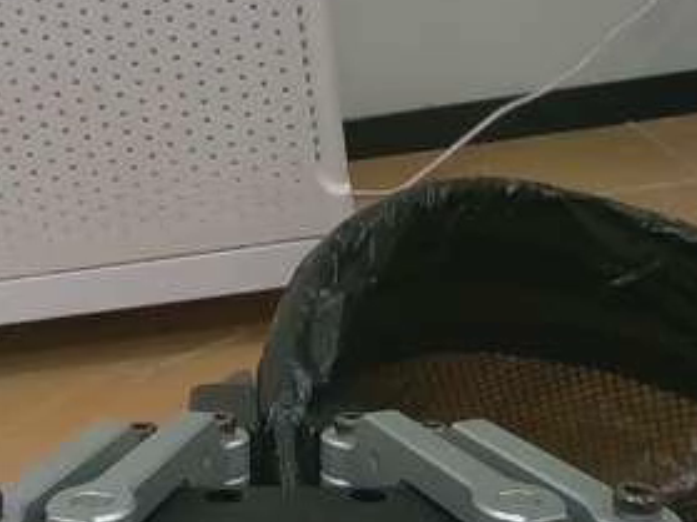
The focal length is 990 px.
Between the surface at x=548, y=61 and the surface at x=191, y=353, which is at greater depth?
the surface at x=548, y=61
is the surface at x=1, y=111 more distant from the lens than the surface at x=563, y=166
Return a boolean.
false
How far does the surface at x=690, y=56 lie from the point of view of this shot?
4.4 ft
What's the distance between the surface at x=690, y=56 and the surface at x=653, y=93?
0.2 ft
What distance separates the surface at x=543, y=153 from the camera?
4.3 ft
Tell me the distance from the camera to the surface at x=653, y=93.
4.5 ft
